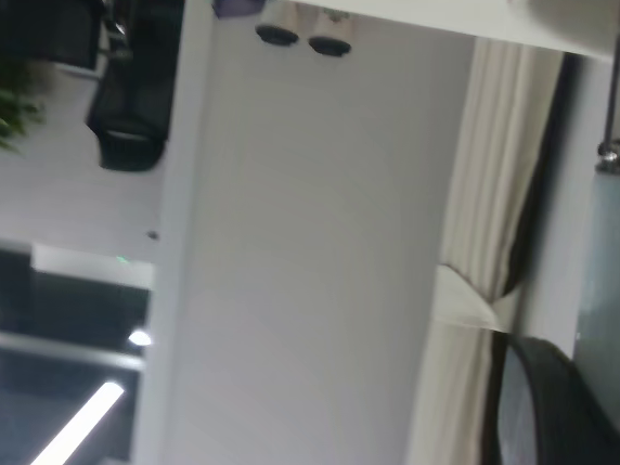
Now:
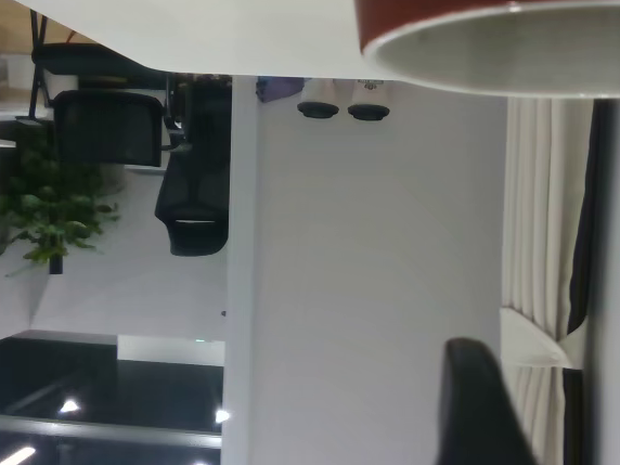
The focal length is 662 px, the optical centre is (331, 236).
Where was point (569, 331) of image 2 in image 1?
[502, 294]
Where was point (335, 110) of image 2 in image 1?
[294, 38]
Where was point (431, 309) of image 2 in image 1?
[369, 258]
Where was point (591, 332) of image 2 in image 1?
[523, 298]
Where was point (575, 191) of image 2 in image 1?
[529, 157]
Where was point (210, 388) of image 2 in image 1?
[127, 309]
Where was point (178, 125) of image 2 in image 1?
[119, 28]
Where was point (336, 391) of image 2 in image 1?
[263, 330]
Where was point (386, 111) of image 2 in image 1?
[347, 47]
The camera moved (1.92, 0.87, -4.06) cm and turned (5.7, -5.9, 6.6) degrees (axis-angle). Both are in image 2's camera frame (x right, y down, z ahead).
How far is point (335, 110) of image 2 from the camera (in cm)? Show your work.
Same point in image 1: (294, 38)
Lens distortion: small
Corrected for the turn = (294, 38) rotated by (-5.7, 5.9, -6.6) degrees = (344, 110)
Disparity in x = 344 - 335 = 9 px, too small to triangulate
Depth ~ 125.5 cm
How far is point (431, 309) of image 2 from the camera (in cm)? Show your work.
Same point in image 1: (369, 258)
Lens distortion: small
Corrected for the turn = (369, 258) rotated by (-5.7, 5.9, -6.6) degrees = (445, 316)
Disparity in x = 445 - 431 = 14 px
Pixels from centre = 445 - 331 = 114 px
Depth = (focal length * move right - pixels from centre * move ahead) / disparity = (662 * 1.92 - 114 * (-4.06)) / 14 = (1271.04 - (-462.84)) / 14 = 1733.88 / 14 = 123.8 cm
